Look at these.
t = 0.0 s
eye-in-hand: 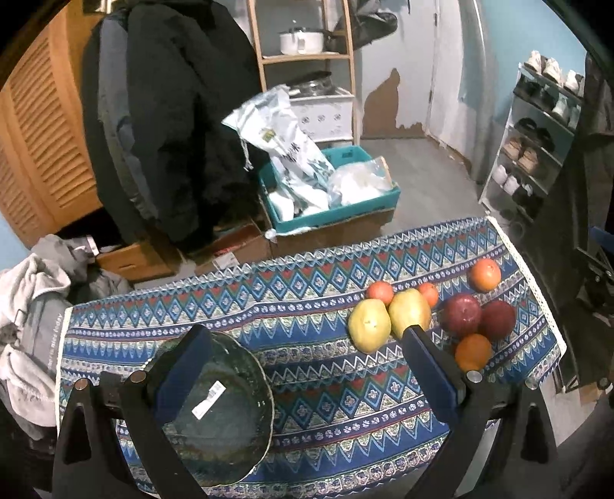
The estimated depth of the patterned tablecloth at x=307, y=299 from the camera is 385mm.
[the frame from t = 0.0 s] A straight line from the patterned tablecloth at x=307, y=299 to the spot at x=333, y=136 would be 583mm long.
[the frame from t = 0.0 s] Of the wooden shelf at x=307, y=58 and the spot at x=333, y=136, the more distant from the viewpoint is the spot at x=333, y=136.
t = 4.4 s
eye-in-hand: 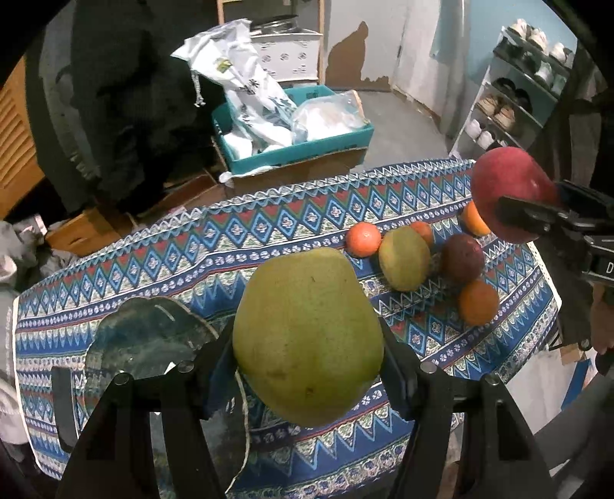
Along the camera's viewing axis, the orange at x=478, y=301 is 237mm out.
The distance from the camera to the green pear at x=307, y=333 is 68mm.
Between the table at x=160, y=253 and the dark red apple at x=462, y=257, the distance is 416mm.
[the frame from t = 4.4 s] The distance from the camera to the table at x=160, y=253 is 290mm.
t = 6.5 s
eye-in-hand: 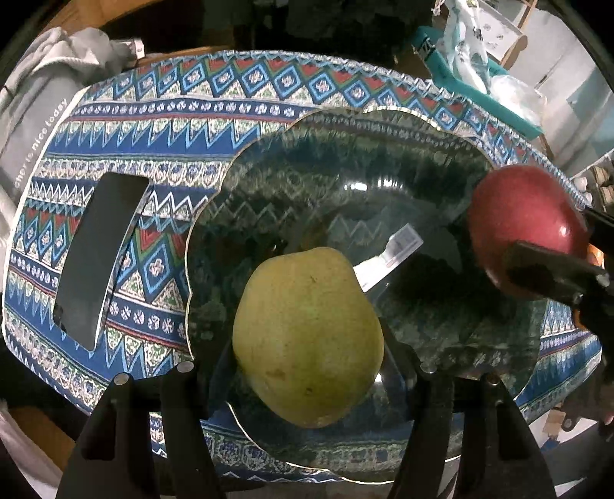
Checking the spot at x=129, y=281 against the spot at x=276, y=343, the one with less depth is the spot at x=276, y=343.
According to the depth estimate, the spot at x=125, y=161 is 168mm from the camera.
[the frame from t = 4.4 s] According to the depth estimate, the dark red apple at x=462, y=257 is 266mm from the camera.
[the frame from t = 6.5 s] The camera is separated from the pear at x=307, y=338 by 68mm.
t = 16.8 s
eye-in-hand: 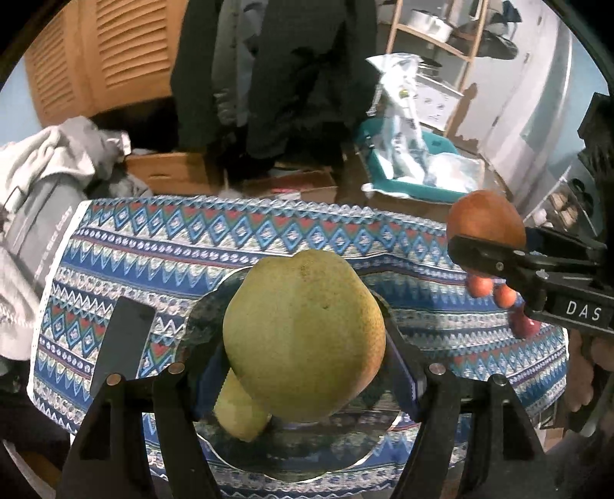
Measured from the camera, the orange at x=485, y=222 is 107mm away.
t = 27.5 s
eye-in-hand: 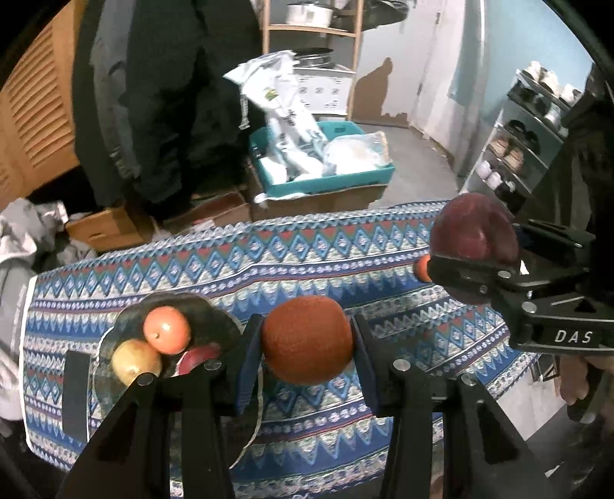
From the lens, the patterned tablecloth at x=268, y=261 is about 328mm away.
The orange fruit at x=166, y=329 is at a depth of 238mm.
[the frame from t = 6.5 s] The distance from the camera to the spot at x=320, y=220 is 167mm.
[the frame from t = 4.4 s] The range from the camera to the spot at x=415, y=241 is 261mm.
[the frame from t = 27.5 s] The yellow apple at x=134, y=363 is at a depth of 198mm.
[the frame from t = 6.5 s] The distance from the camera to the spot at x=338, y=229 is 166mm.
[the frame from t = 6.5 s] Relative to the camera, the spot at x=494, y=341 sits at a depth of 133mm.
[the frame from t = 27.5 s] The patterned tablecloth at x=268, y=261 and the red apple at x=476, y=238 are 268mm apart.
